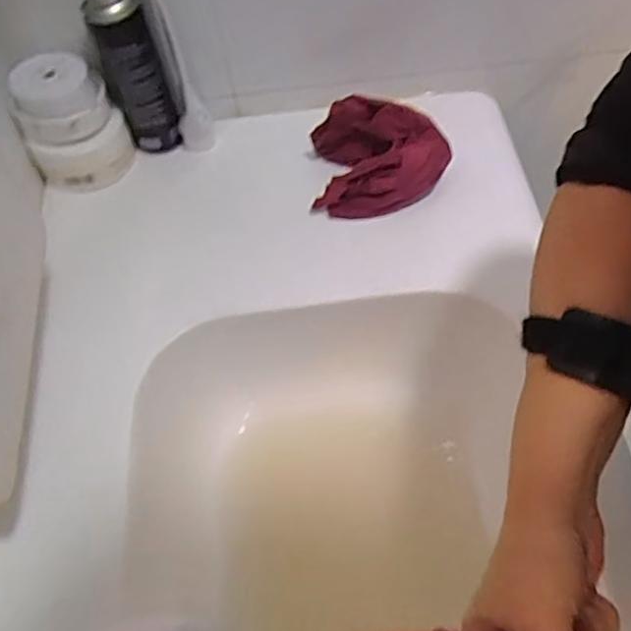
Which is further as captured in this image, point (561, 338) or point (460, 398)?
point (460, 398)

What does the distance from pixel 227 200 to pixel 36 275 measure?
0.663 ft

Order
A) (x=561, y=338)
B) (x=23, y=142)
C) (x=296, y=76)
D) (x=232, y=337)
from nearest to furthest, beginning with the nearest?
(x=561, y=338) → (x=232, y=337) → (x=23, y=142) → (x=296, y=76)

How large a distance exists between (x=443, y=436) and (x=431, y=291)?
170mm

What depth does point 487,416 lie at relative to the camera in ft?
2.13

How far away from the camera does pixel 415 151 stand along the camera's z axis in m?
0.61

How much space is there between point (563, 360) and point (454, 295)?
0.25 meters

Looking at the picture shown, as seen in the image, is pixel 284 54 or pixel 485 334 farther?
pixel 284 54

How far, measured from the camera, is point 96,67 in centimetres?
63.0

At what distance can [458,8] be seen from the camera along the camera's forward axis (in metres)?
0.69

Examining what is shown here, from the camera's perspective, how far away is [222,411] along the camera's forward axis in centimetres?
61.1

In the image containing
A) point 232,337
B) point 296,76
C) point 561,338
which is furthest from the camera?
point 296,76

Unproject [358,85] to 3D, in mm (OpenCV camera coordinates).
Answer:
(48, -254, 726)

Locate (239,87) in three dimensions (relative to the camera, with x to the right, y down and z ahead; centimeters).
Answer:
(-8.1, -24.3, 71.0)

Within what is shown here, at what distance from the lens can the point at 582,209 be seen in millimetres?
344

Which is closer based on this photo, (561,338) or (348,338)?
(561,338)

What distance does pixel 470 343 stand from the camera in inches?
24.37

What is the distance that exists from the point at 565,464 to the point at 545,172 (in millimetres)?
568

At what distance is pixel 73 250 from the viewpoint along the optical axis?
0.62 m

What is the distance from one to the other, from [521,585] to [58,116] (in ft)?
1.83

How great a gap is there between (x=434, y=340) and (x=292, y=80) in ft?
1.06

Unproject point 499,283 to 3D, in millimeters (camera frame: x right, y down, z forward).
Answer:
(166, -29, 575)

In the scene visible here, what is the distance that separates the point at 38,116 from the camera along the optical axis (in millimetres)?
618
